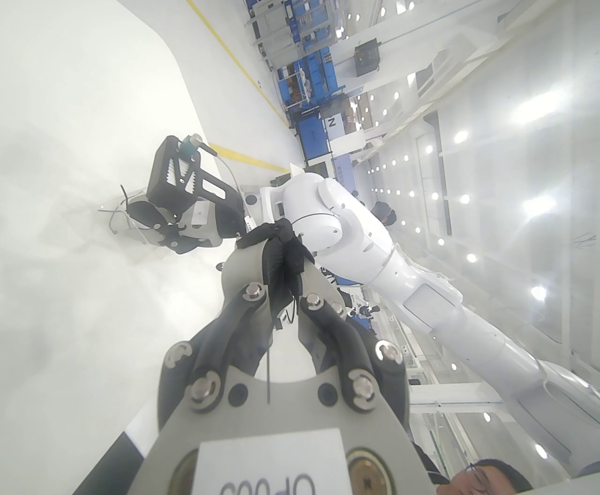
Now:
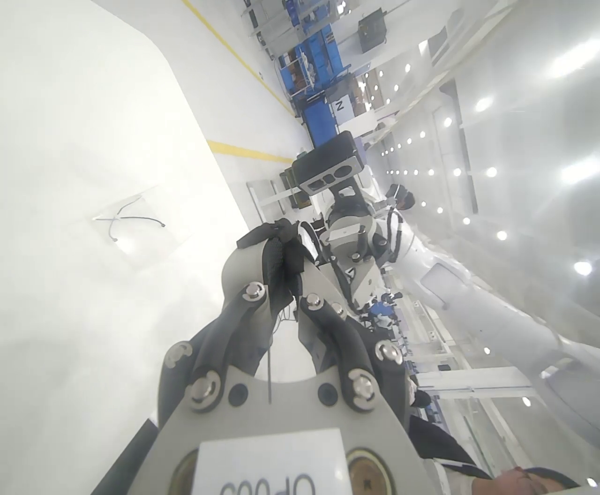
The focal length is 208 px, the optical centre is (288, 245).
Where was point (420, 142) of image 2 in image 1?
[403, 165]
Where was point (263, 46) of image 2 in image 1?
[263, 56]
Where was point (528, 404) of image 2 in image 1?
[488, 419]
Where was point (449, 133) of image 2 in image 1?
[430, 160]
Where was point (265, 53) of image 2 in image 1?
[264, 64]
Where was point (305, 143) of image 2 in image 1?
[297, 153]
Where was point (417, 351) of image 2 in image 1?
hidden
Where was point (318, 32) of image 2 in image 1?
[317, 51]
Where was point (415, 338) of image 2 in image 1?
hidden
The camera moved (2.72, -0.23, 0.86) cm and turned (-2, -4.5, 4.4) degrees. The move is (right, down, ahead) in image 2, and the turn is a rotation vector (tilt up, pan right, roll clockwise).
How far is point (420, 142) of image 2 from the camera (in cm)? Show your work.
Same point in image 1: (403, 165)
Lens distortion: small
With the camera's turn undone = (403, 165) rotated by (2, 4.5, -4.4) degrees = (420, 143)
Disparity in y = 143 − 142 = 1 px, too small to triangulate
Estimated depth ≈ 563.0 cm
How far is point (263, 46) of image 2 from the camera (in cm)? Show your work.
Same point in image 1: (263, 56)
Lens distortion: small
With the camera's turn undone = (263, 56) rotated by (2, 4.5, -4.4) degrees = (264, 46)
Disparity in x = 264 − 263 = 1 px, too small to triangulate
Estimated depth ≈ 404.2 cm
